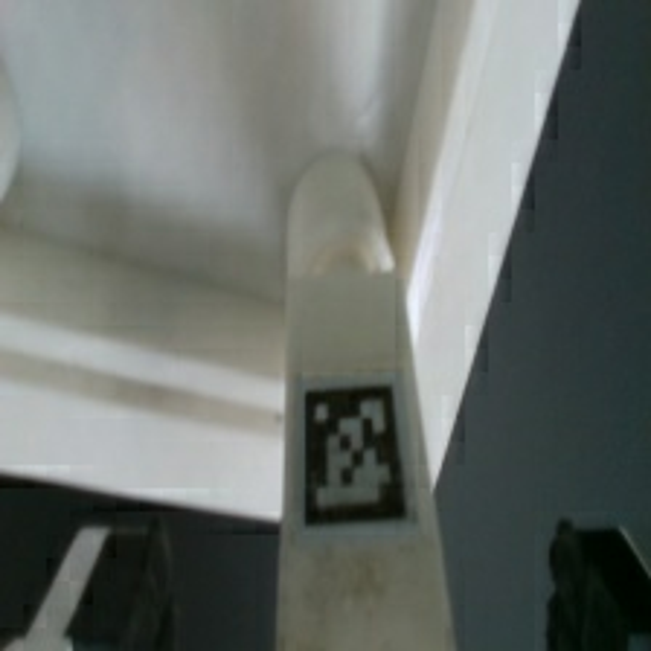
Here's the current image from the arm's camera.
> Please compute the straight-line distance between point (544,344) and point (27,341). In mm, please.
183 millimetres
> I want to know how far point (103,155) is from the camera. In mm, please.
141 millimetres
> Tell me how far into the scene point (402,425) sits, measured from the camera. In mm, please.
101 millimetres
